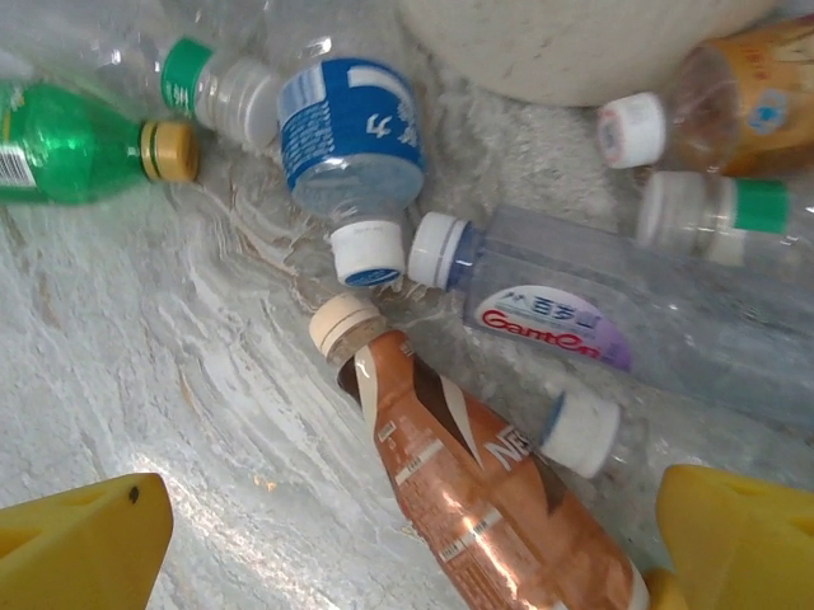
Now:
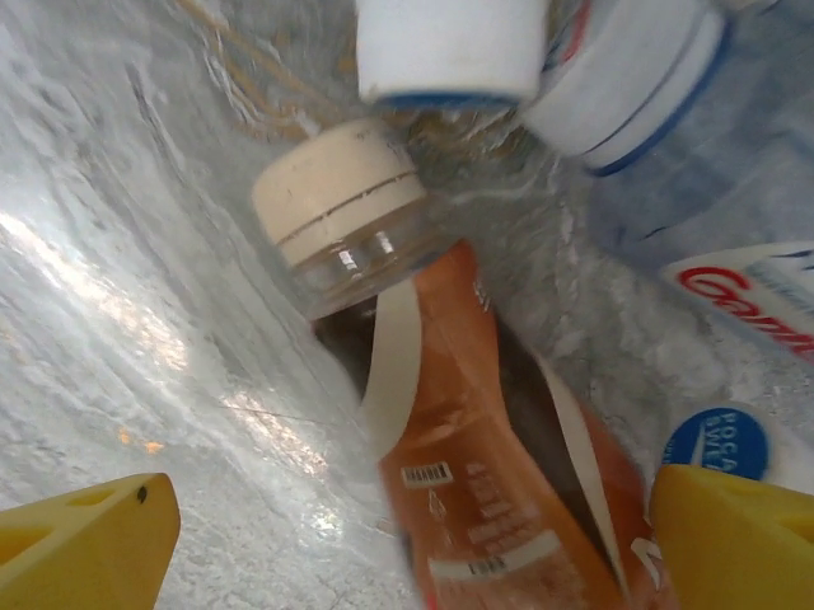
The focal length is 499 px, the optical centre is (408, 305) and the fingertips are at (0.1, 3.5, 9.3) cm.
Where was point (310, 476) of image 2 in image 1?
[356, 495]
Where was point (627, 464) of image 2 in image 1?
[493, 417]
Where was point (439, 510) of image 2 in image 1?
[393, 445]
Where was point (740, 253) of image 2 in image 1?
[490, 300]
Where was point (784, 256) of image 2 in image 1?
[504, 297]
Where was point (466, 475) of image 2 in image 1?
[400, 423]
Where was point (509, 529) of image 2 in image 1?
[420, 442]
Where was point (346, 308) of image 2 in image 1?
[345, 364]
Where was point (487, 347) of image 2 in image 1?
[406, 366]
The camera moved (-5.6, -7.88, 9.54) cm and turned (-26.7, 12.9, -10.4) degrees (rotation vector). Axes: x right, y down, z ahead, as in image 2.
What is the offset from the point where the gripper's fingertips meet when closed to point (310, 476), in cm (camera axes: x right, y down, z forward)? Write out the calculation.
Same point in image 1: (356, 495)
Lens distortion: small
Without the rotation = (356, 495) rotated by (26.7, -12.9, 10.4) degrees = (230, 235)
Shift in y = 235 - 476 = -241 px
Pixels from centre = 235 - 305 = -70 px
Depth = (focal length * move down - pixels from centre * move ahead) / shift = (499 * (-7.88) - (-70) * 9.54) / (-241) = (-3932.12 - (-667.8)) / (-241) = -3264.32 / (-241) = 13.5 cm
Right of the camera = (x - centre x) * depth / focal length = (310 - 408) * 13.5 / 499 = -2.7 cm
Down from the camera = (y - centre y) * depth / focal length = (476 - 305) * 13.5 / 499 = 4.6 cm
Offset = (right, down, depth) - fingertips = (-2.7, 4.6, 13.5) - (0.1, 3.5, 9.3) = (-2.8, 1.1, 4.2) cm
Between the fingers? no
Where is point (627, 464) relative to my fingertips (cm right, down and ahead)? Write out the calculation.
Same point in image 1: (493, 417)
Lens distortion: small
Without the rotation = (493, 417) rotated by (26.7, -12.9, 10.4) degrees = (378, 184)
Shift in y = 184 - 464 = -280 px
Pixels from centre = 184 - 305 = -121 px
Depth = (focal length * move down - pixels from centre * move ahead) / shift = (499 * (-7.88) - (-121) * 9.54) / (-280) = (-3932.12 - (-1154.34)) / (-280) = -2777.78 / (-280) = 9.9 cm
Right of the camera = (x - centre x) * depth / focal length = (627 - 408) * 9.9 / 499 = 4.3 cm
Down from the camera = (y - centre y) * depth / focal length = (464 - 305) * 9.9 / 499 = 3.2 cm
Offset = (right, down, depth) - fingertips = (4.3, 3.2, 9.9) - (0.1, 3.5, 9.3) = (4.2, -0.3, 0.6) cm
Between the fingers? maybe
